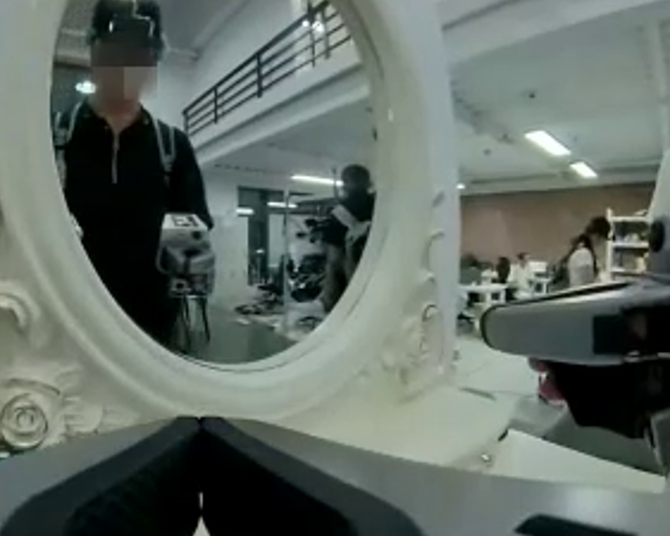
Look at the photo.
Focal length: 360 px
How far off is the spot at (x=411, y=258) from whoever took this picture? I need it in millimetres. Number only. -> 538
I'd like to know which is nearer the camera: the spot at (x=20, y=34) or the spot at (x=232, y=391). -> spot at (x=20, y=34)
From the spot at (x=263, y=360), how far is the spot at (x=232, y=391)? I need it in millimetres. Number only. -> 81
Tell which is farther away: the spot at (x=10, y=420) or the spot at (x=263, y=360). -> spot at (x=263, y=360)
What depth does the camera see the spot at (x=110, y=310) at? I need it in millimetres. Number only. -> 247
